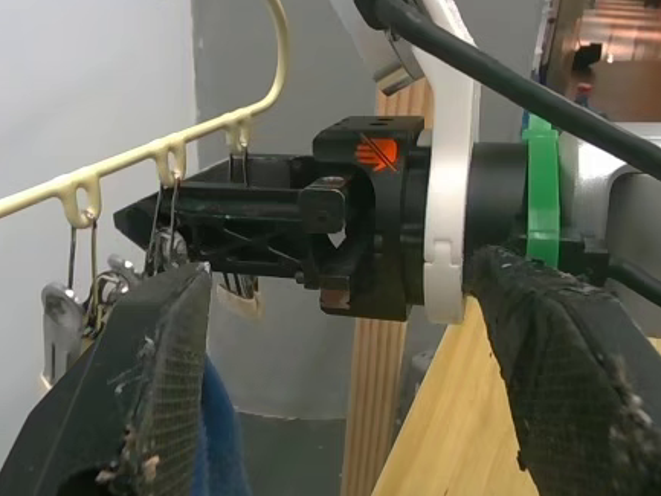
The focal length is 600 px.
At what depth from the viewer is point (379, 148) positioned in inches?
6.25

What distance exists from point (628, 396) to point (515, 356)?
0.025 m

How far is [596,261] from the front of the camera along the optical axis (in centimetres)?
14.2

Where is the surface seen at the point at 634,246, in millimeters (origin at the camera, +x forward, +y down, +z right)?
(146, 0, 71)

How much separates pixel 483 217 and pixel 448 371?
14.08 inches

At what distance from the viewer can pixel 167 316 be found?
7.4cm

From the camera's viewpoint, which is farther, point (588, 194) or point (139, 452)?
point (588, 194)

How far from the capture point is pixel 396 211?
159mm

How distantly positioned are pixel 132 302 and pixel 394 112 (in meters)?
0.389

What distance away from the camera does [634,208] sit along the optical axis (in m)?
0.142

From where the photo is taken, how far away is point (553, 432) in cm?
7.8

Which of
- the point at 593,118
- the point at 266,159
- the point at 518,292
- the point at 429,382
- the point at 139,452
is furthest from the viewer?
the point at 429,382

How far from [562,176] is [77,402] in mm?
118

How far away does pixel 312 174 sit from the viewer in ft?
0.568

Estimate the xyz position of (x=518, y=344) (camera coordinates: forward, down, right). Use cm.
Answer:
(8.8, 1.4, 2.7)

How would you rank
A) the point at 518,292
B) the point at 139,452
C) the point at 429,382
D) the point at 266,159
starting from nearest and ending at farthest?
the point at 139,452
the point at 518,292
the point at 266,159
the point at 429,382

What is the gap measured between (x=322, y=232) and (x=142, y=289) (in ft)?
0.255

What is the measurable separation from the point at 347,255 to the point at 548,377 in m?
0.092

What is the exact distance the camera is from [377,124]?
16.6 cm

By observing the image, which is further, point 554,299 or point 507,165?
point 507,165

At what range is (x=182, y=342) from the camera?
0.252 ft

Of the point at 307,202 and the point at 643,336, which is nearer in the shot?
the point at 643,336

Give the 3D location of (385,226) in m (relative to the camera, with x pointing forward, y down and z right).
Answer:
(0.161, -0.006, 0.014)
